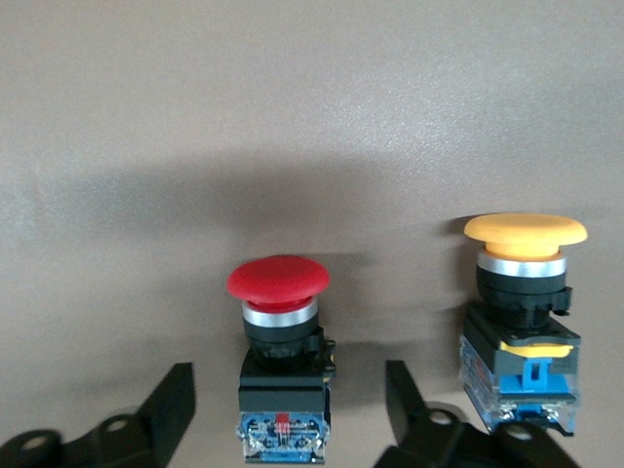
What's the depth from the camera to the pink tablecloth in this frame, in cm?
I don't see any pink tablecloth in this image.

